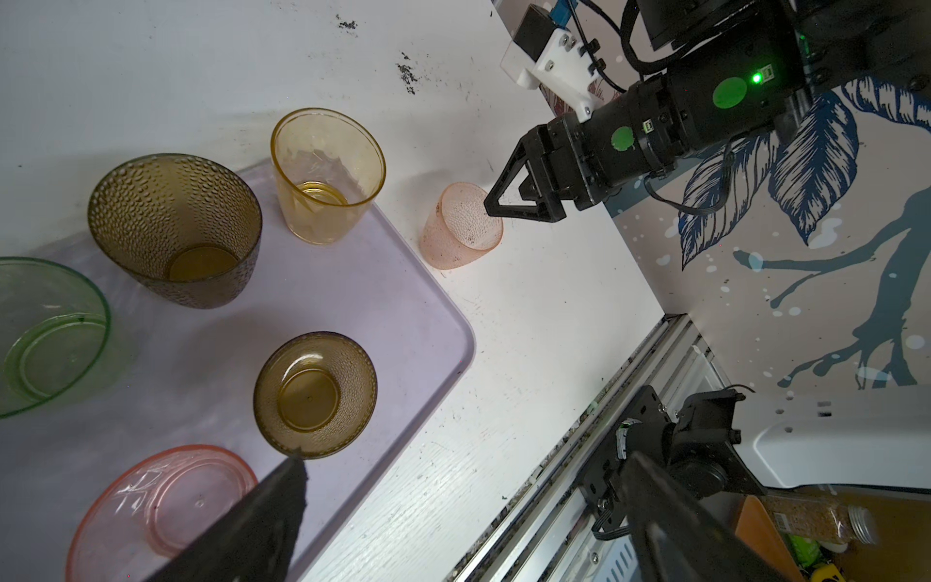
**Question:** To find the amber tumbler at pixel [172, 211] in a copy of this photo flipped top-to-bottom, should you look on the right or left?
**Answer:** left

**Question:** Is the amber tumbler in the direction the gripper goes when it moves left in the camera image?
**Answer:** yes

